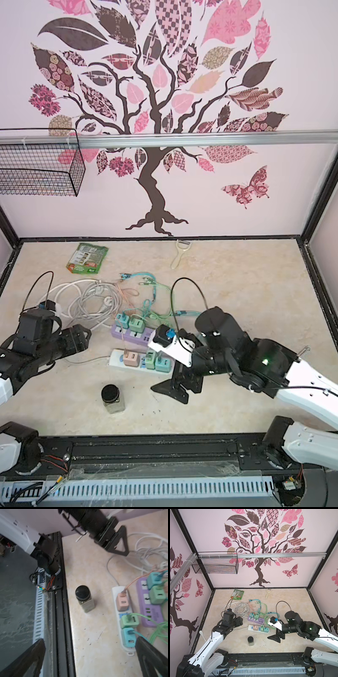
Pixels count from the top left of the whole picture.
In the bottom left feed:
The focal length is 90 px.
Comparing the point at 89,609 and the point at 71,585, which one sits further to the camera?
the point at 71,585

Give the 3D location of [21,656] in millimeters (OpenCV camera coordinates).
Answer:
(-46, 45, 76)

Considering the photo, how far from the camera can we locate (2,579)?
498 millimetres

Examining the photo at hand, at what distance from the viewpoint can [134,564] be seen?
399 millimetres

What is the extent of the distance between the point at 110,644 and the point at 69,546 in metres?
0.492

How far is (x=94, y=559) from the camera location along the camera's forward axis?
0.455 m

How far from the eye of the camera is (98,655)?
0.285 meters

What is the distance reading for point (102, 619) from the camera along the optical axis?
1.067 ft

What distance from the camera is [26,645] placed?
0.333 metres

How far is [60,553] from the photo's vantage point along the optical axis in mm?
516

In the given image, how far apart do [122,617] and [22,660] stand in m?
0.230

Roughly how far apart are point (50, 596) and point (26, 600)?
0.337ft

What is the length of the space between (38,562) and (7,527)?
0.118m

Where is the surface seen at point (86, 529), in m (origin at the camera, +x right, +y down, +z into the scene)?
(0.008, -0.156, 0.240)

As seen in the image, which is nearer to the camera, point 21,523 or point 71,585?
point 21,523

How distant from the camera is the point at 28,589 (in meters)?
0.441

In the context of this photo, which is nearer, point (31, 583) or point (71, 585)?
point (71, 585)
